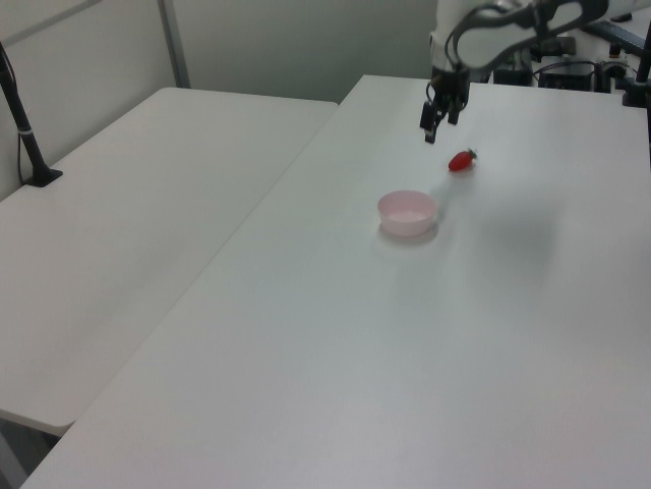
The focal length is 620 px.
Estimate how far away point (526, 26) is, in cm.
99.1
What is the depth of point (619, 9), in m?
0.940
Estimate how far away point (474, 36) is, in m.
1.034
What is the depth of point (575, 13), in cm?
94.8
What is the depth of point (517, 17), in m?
0.992
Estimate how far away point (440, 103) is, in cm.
125.5
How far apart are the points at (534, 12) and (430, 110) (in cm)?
30.9
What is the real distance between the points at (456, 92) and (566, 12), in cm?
30.9
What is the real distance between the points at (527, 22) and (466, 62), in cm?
12.0
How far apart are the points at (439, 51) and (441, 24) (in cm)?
5.0
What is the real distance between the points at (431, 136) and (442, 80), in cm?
12.1
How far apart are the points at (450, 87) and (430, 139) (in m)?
0.120
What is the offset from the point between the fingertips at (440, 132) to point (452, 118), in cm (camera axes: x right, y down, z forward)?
2.7, -3.4, 1.5
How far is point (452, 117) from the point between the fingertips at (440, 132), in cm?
4.7
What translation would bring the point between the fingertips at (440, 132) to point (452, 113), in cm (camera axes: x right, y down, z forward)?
2.6, -4.4, 0.8
